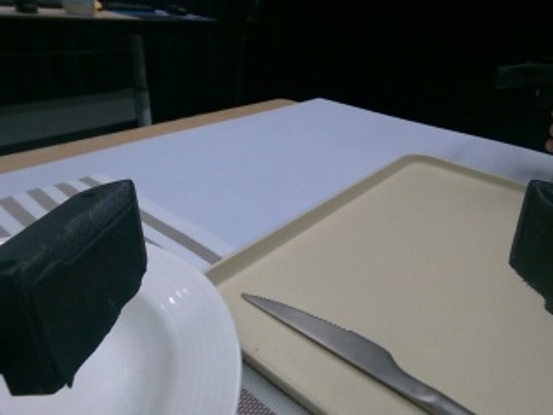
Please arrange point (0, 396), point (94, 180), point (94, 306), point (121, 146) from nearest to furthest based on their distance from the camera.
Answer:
point (94, 306)
point (0, 396)
point (94, 180)
point (121, 146)

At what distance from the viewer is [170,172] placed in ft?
1.360

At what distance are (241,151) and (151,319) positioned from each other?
0.316m

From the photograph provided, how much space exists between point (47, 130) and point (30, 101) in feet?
0.384

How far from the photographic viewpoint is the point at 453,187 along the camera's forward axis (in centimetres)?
42.6

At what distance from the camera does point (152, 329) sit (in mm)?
194

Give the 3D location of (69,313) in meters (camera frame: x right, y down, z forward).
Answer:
(-0.034, 0.017, 0.063)

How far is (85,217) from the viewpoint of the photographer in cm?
7.1

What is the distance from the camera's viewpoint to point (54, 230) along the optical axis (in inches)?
2.57

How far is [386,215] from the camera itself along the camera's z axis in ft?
1.172

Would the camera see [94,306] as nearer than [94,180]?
Yes

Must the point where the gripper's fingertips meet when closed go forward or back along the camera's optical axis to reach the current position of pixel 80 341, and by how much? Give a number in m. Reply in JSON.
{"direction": "back", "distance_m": 0.045}

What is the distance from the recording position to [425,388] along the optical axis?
0.632 feet

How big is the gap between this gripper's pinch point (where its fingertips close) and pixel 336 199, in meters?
0.248

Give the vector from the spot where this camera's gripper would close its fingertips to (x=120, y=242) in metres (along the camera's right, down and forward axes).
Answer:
(-0.049, 0.005, -0.033)

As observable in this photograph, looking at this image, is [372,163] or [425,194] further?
[372,163]

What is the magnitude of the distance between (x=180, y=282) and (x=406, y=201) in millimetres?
262

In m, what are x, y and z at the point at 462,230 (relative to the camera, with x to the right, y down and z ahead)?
(0.175, 0.022, 0.341)

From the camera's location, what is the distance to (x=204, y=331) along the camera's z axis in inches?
7.22

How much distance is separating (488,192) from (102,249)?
0.442m

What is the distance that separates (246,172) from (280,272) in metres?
0.185

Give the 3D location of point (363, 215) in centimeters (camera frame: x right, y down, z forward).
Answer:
(8.4, 0.7, 35.4)

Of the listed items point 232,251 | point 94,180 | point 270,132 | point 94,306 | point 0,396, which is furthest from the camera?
point 270,132

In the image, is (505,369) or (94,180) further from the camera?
(94,180)

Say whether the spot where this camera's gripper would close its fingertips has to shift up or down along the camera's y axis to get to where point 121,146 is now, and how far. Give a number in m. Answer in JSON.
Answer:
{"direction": "up", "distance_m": 0.077}

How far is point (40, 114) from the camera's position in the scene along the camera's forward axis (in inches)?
58.15
